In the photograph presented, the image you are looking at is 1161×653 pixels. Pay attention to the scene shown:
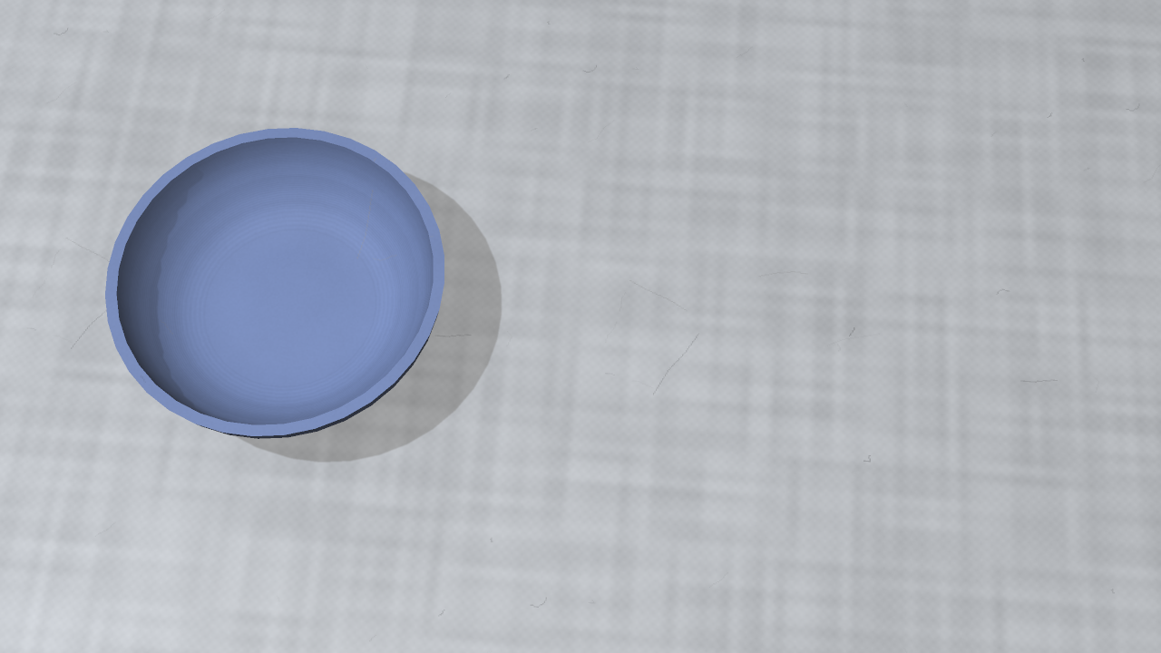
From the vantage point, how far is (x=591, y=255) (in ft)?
1.363

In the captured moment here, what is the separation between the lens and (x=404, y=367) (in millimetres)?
376

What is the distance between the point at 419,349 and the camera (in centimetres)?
37.8

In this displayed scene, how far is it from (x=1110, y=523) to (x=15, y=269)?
0.309 m

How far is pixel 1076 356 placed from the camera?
403 millimetres

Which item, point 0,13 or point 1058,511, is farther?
point 0,13

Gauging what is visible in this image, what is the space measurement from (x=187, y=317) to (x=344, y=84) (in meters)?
0.087

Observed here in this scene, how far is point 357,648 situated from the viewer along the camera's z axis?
1.224ft

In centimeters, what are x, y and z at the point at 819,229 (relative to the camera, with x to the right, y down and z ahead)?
(6.8, -2.8, 41.8)

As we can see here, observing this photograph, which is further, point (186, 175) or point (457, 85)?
point (457, 85)

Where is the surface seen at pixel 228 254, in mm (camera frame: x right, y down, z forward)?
(-99, -20, 411)

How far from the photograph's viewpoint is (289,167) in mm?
410

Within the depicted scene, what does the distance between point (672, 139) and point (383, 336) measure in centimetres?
10.4

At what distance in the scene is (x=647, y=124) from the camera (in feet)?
1.417

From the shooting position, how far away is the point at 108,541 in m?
0.384

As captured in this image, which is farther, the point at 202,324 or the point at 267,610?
the point at 202,324

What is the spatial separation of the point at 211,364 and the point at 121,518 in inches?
1.85
